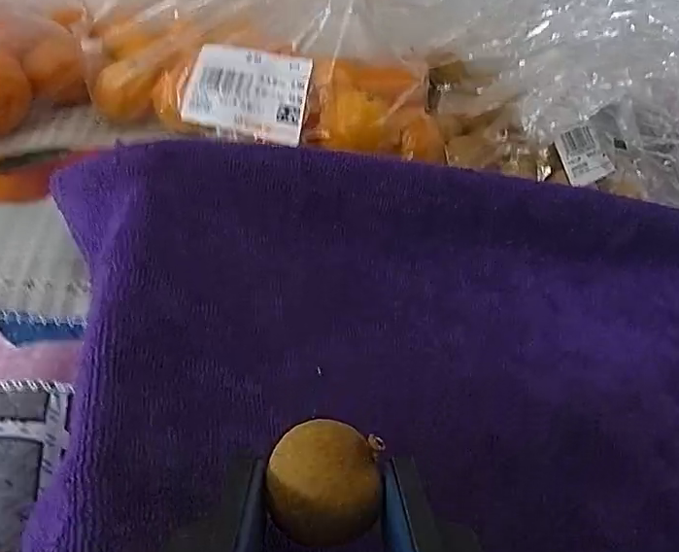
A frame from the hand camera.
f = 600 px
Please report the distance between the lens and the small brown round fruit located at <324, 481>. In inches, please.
Its depth is about 4.1 in.
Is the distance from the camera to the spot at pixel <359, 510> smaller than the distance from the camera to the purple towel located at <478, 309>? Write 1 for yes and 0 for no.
1
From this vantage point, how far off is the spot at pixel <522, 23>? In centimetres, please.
About 27.0 cm from the camera.
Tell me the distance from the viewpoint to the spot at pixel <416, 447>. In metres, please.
The spot at pixel <416, 447> sits about 0.158 m away.
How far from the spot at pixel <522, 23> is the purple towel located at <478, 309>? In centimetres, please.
My estimate is 15.8 cm.
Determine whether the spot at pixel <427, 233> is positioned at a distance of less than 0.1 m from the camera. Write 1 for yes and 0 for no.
0
